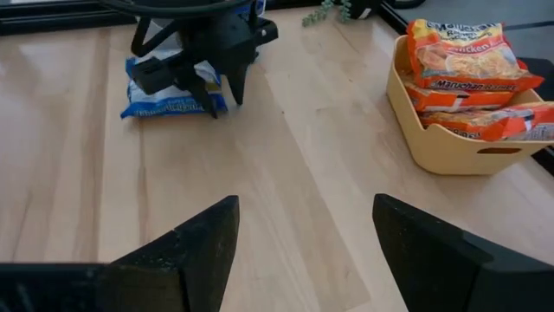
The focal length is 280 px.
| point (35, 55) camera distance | 448 mm |
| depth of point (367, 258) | 276 mm |
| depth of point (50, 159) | 326 mm |
